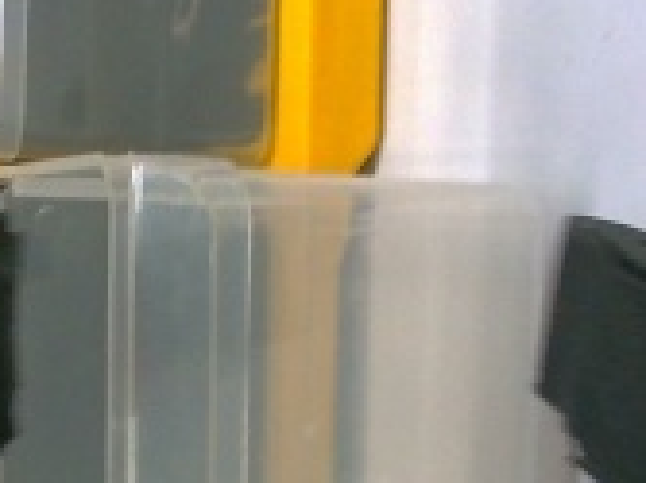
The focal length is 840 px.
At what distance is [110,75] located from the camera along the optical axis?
0.185 meters

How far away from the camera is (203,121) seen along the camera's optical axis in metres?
0.201

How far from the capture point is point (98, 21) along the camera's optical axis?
182mm

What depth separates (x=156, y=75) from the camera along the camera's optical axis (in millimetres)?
193

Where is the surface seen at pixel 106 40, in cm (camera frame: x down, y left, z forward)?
(-4.5, 4.9, 18.4)

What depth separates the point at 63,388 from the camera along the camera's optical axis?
0.584ft

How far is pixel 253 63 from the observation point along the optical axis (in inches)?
8.21

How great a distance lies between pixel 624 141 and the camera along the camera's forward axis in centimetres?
16.5

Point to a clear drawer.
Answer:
(237, 419)

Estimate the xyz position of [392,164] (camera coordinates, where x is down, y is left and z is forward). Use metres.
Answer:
(-0.019, -0.017, 0.217)

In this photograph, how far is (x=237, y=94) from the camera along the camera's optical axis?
0.206m
